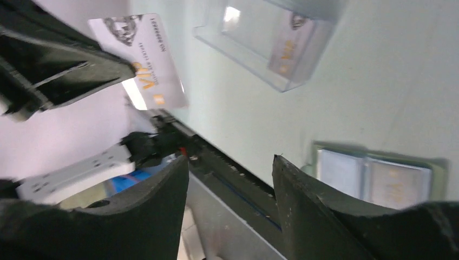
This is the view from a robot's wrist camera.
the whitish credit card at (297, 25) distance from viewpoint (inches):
11.9
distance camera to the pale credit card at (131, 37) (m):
0.171
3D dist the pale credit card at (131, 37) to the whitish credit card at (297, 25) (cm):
21.8
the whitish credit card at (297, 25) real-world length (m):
0.081
